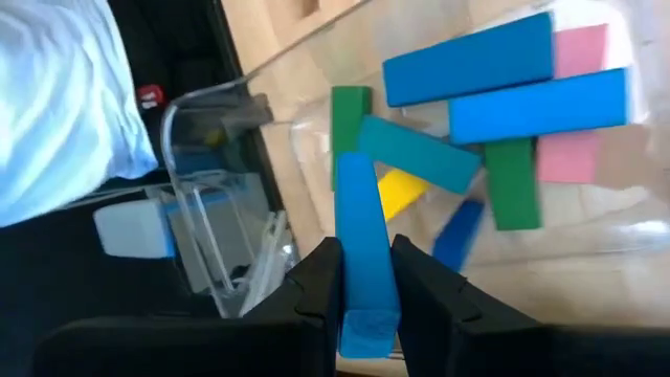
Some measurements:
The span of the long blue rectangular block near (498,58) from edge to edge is 0.03 m.
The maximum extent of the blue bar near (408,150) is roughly 0.08 m.
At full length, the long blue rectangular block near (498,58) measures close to 0.09 m.
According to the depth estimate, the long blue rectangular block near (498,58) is 0.17 m from the camera.
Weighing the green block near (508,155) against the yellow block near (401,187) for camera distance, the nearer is the green block.
